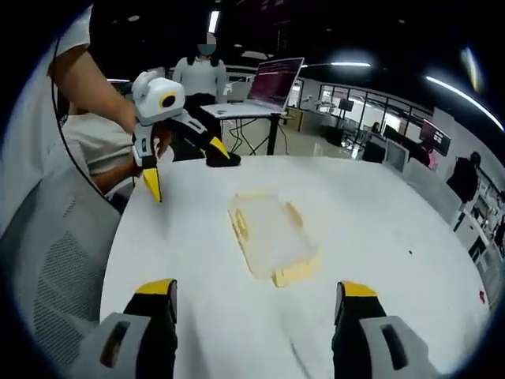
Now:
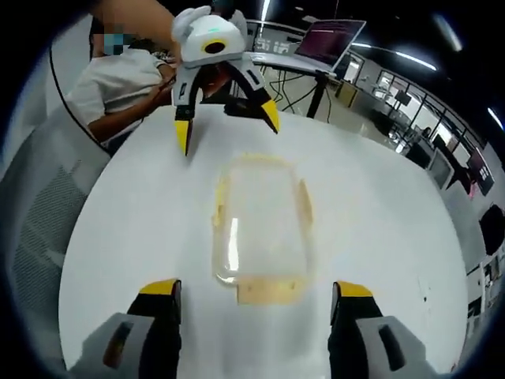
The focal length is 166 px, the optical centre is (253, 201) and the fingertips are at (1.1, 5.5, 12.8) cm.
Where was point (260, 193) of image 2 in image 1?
[262, 216]
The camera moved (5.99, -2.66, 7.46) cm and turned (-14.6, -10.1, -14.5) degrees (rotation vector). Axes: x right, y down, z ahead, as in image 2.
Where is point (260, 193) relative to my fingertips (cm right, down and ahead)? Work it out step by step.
Same point in image 1: (262, 216)
Lens distortion: small
With the camera's turn undone = (262, 216) rotated by (14.6, 10.1, 14.5) degrees = (293, 179)
Shift in x = 293 - 260 = 33 px
Pixels from centre = 293 - 253 = 40 px
Depth = (focal length * move right - pixels from centre * move ahead) / shift = (166 * 5.99 - 40 * 7.46) / 33 = (994.34 - 298.4) / 33 = 695.94 / 33 = 21.1 cm
Right of the camera = (x - centre x) * depth / focal length = (260 - 253) * 21.1 / 166 = 0.9 cm
Down from the camera = (y - centre y) * depth / focal length = (193 - 201) * 21.1 / 166 = -1.0 cm
From the fingertips = (right, down, depth) - fingertips = (0.9, -1.0, 21.1) - (1.1, 5.5, 12.8) = (-0.2, -6.5, 8.3) cm
If I closed now, would that point be between the fingertips? no
